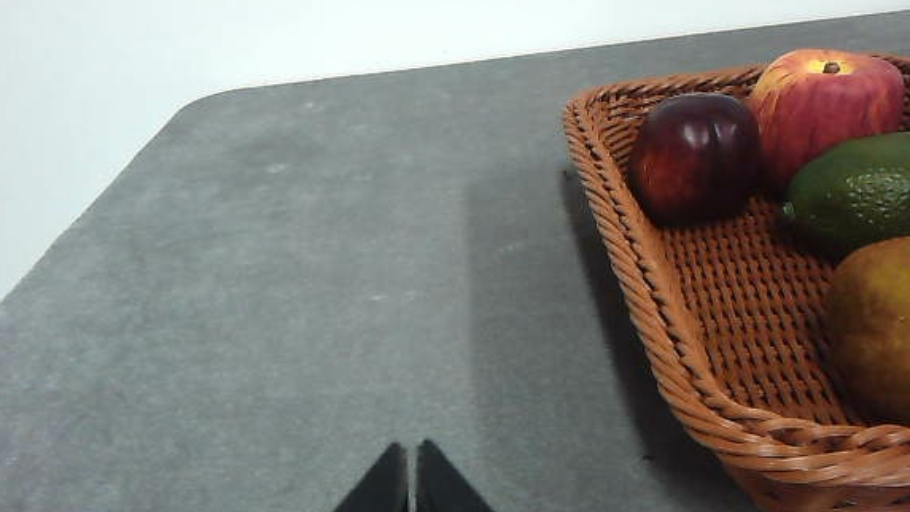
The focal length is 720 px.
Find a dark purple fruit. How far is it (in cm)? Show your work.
Position in the image: (697, 155)
Edge pixels: (683, 93), (704, 222)
Size in the image = sqrt((704 - 683)^2 + (222 - 93)^2) = 131 px
Physical size ≈ 6.4 cm
Distance = focal length * physical size / size in the image = 720 * 6.4 / 131 = 35.2 cm
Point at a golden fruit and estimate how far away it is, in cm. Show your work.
Position in the image: (871, 326)
Edge pixels: (867, 247), (867, 411)
Size in the image = 411 - 247 = 164 px
Physical size ≈ 5.7 cm
Distance = focal length * physical size / size in the image = 720 * 5.7 / 164 = 25.0 cm
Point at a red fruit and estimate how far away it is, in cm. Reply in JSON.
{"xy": [826, 100], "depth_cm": 33.6}
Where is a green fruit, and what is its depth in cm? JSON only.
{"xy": [855, 190], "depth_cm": 30.5}
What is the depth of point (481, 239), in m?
0.411
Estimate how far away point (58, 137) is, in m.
0.748
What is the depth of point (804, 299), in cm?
31.0
